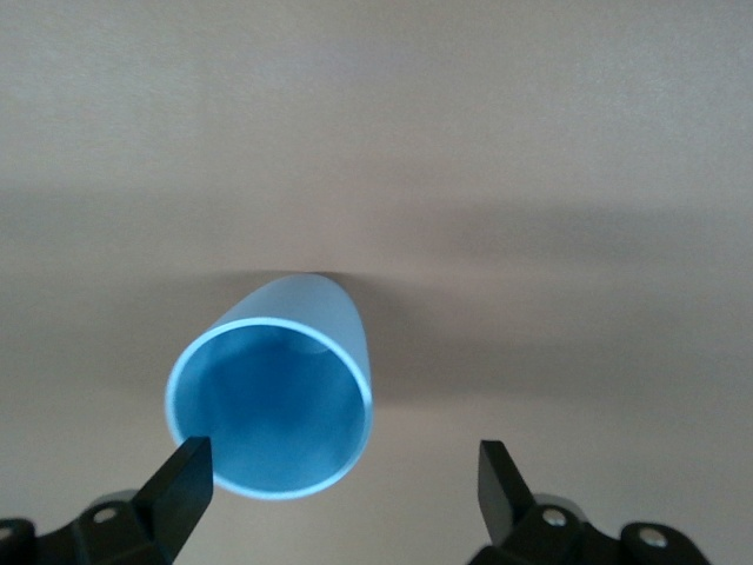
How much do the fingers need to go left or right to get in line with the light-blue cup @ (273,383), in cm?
4.6cm left

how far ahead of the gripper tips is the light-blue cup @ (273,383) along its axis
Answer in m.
0.084m

